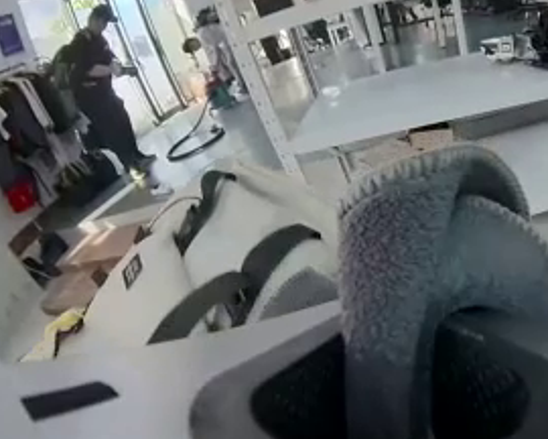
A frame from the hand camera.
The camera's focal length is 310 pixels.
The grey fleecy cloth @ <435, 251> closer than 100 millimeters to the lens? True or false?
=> true
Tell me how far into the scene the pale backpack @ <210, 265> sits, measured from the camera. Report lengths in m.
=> 0.278 meters
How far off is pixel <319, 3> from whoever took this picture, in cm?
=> 66.3 centimeters
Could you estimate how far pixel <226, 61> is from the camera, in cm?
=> 389.1 centimeters
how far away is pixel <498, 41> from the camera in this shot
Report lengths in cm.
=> 74.7 centimeters
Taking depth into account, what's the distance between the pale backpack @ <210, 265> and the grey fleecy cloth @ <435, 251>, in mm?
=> 232 millimeters
